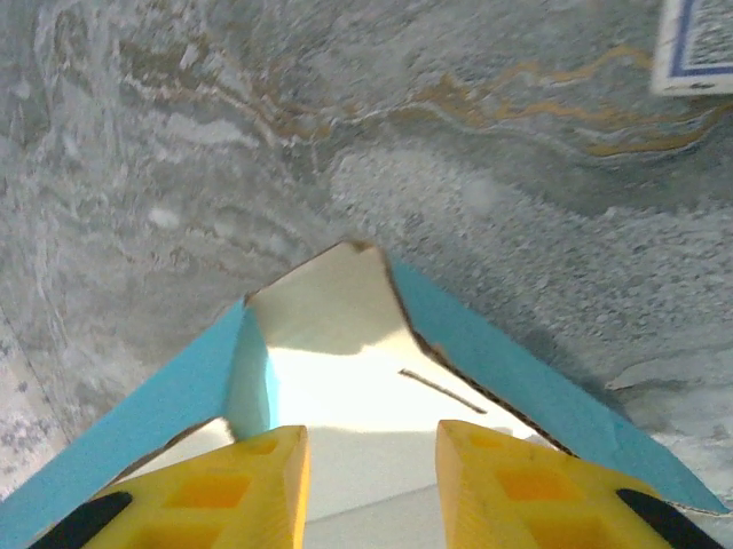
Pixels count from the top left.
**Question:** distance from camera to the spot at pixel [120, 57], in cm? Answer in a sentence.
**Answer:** From where the picture was taken, the spot at pixel [120, 57] is about 24.6 centimetres away.

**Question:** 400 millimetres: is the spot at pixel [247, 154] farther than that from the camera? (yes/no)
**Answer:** No.

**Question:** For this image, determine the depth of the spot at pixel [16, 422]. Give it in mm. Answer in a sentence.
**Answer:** The distance from the camera to the spot at pixel [16, 422] is 562 millimetres.

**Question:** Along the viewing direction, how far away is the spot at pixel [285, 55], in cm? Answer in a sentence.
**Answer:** Measured from the camera, the spot at pixel [285, 55] is 17.9 centimetres away.

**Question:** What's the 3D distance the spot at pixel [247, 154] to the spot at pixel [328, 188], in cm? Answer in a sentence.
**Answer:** The Euclidean distance from the spot at pixel [247, 154] to the spot at pixel [328, 188] measures 5.0 centimetres.

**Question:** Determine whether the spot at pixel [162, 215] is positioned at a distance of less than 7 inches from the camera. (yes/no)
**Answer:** No.

